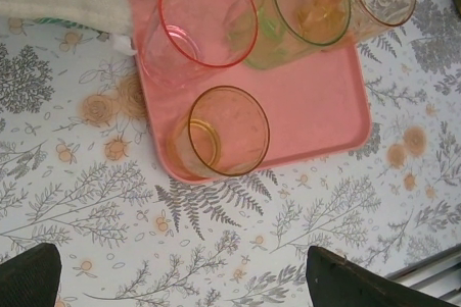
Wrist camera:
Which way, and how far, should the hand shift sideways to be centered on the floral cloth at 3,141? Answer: Best guess: 0.149 meters left.
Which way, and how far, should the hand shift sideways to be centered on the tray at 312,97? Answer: Best guess: 0.146 meters right.
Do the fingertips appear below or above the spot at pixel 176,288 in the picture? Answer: The fingertips appear above the spot at pixel 176,288 in the picture.
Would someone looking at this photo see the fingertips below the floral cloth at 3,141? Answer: Yes.
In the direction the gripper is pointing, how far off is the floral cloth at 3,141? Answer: Still 0.169 meters.
